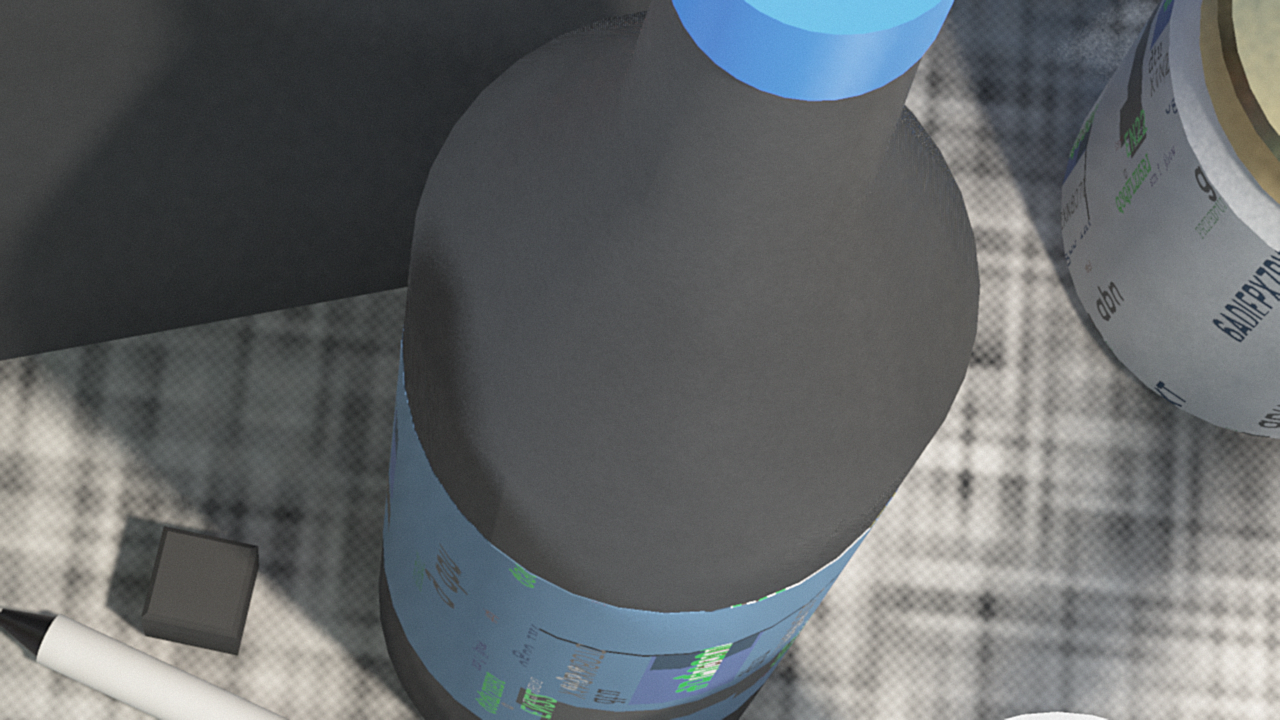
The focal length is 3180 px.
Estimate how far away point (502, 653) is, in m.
0.496
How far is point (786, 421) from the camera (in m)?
0.392
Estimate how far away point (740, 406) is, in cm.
38.8
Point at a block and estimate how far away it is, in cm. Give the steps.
Location: (200, 590)
Edge pixels: (188, 644), (212, 536)
Size in the image = √((212 − 188)² + (644 − 536)²) = 111 px
Physical size ≈ 2.1 cm
Distance from the camera = focal length × physical size / size in the image = 3180 × 2.1 / 111 = 60.2 cm
